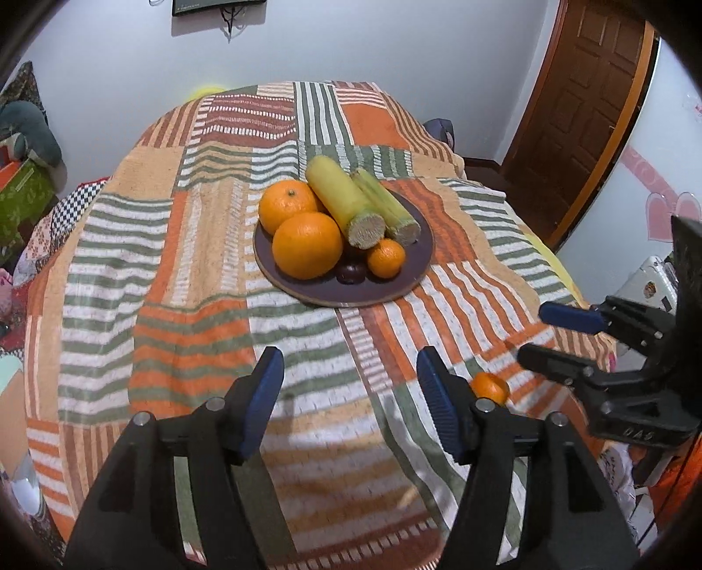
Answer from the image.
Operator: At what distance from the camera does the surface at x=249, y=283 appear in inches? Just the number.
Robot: 9.4
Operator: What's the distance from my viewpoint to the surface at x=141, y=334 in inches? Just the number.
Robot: 6.9
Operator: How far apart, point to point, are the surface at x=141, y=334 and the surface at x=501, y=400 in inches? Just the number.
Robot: 11.4
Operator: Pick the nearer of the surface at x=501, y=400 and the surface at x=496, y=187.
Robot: surface at x=501, y=400
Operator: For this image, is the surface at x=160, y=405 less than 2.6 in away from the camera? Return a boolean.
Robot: False
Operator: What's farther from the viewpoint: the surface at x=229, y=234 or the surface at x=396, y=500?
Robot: surface at x=229, y=234
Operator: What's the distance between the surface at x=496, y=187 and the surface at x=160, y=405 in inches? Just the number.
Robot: 86.1
